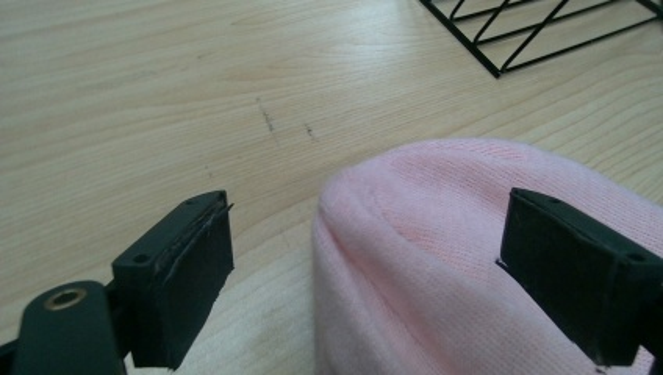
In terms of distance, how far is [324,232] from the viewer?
0.556 feet

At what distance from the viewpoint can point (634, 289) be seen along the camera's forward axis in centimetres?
6.3

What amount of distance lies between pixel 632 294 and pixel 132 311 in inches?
3.71

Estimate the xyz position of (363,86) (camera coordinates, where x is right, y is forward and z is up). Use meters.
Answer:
(0.021, 0.232, 0.069)

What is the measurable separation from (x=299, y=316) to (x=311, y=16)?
0.730 ft

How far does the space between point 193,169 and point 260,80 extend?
7.8 cm

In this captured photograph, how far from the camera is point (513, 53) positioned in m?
0.25

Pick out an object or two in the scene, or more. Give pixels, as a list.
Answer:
- beanie (438, 252)

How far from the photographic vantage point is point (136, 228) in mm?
171

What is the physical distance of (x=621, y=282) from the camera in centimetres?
6.3

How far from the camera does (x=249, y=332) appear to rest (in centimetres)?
15.1

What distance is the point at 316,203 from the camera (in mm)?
184

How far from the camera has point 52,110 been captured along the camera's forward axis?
0.669ft

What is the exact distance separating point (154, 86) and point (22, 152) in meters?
0.08

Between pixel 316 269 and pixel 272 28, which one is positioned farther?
pixel 272 28

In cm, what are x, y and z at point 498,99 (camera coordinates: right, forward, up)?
(11.5, 23.5, 6.2)

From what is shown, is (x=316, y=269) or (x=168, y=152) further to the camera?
(x=168, y=152)

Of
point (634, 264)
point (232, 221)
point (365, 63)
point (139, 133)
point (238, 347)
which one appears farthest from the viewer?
point (365, 63)
